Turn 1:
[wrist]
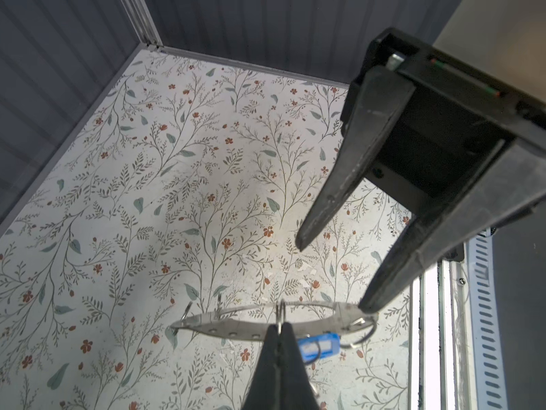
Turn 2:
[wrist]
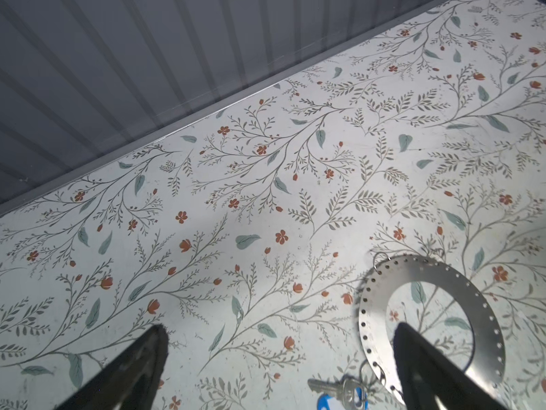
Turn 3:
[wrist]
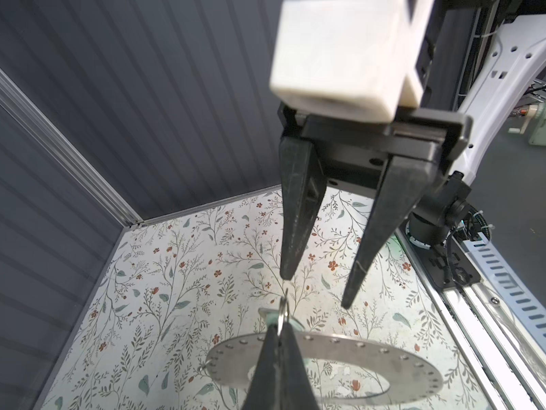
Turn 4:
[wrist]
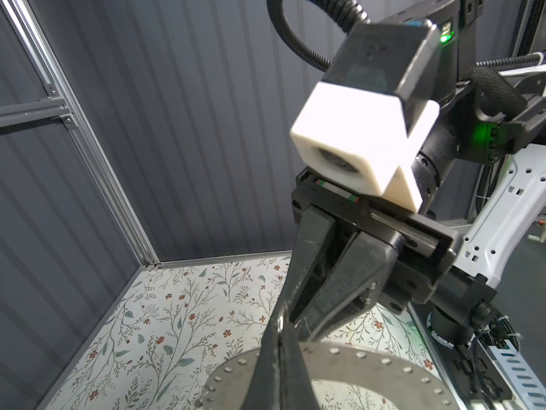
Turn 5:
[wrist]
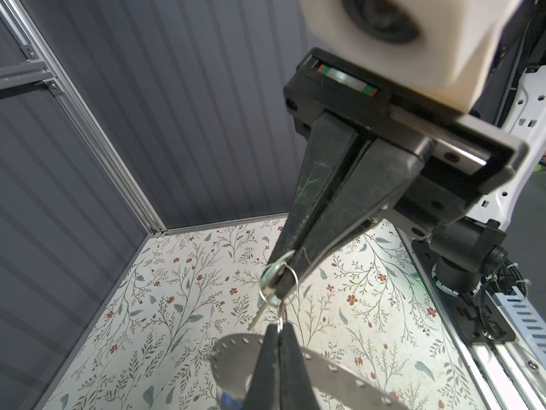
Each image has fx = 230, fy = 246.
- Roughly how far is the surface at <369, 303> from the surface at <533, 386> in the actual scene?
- 21 cm.
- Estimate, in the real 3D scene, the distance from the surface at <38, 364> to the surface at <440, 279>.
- 77 cm.
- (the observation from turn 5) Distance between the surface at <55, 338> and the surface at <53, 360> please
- 4 cm.
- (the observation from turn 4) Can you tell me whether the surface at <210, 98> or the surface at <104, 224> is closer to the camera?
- The surface at <210, 98>.
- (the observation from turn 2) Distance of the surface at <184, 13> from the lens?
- 31 cm.
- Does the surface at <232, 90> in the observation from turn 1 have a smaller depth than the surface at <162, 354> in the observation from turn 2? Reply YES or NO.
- NO.
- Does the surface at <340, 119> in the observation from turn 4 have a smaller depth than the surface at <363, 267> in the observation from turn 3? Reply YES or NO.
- YES.
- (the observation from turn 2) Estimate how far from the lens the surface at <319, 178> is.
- 32 cm.
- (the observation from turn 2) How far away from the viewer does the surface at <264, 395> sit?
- 23 cm.
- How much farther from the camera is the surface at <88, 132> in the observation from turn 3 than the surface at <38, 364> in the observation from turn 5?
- 13 cm.
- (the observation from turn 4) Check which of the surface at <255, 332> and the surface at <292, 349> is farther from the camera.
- The surface at <255, 332>.
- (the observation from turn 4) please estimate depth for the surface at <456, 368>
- 37 cm.
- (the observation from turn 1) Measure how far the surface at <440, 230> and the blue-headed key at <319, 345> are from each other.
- 7 cm.
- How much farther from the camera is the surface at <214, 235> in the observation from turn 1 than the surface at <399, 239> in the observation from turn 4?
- 29 cm.
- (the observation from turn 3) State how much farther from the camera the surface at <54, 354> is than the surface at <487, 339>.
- 18 cm.
